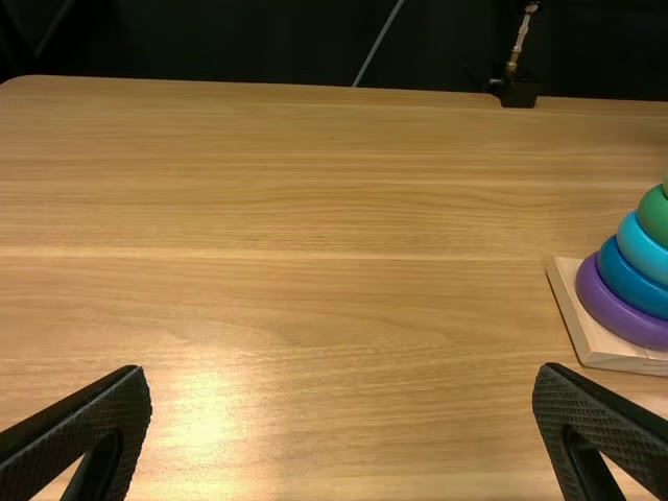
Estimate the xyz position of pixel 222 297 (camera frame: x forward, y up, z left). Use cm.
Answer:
(27.8, -3.4, 7.8)

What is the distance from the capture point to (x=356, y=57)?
1.976ft

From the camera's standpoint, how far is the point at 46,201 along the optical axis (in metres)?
0.346

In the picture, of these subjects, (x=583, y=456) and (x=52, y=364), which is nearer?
(x=583, y=456)

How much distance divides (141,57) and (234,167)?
32.6 cm

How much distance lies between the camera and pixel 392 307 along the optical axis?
27.9 centimetres

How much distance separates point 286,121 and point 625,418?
47.0cm

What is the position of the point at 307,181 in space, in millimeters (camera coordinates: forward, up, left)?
(392, 65, 29)

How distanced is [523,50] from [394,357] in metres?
0.609

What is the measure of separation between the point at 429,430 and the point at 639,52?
2.434 feet

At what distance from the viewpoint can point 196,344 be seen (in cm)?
24.8

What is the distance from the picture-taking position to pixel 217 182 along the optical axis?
0.382m

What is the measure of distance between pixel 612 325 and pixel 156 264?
0.996 feet

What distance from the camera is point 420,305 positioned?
282mm

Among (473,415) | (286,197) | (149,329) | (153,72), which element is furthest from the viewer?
(153,72)

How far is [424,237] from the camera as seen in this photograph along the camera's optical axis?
0.338m

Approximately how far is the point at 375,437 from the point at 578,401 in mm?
161

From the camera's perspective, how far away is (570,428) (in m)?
0.070

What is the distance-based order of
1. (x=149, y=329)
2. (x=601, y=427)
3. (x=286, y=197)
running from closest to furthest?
(x=601, y=427)
(x=149, y=329)
(x=286, y=197)

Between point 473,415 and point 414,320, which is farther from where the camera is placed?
point 414,320

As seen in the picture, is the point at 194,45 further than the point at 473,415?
Yes

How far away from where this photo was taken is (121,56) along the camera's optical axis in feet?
1.921

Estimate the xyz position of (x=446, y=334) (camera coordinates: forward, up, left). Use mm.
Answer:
(265, -56, -71)
